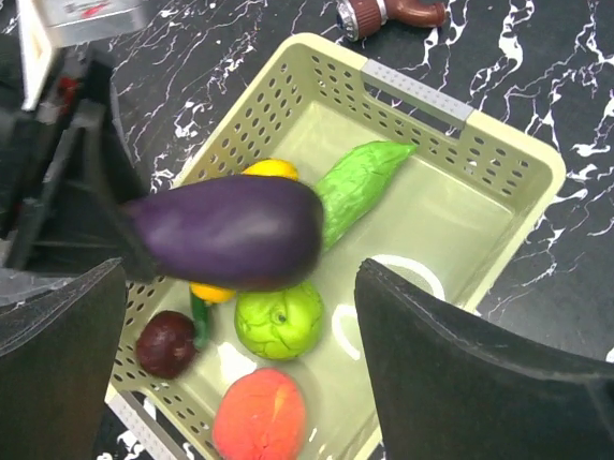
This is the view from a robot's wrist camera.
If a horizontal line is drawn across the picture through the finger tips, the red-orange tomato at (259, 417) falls below it.
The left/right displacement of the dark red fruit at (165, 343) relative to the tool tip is 6 centimeters left.
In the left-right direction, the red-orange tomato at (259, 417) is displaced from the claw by 1 centimeter right.
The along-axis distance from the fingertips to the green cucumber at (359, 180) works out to 15 centimeters.
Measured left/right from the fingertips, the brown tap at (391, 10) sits 13 centimeters right.
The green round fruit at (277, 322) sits 17 centimeters from the gripper's fingertips.
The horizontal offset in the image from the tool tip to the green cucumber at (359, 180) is 9 centimeters right.
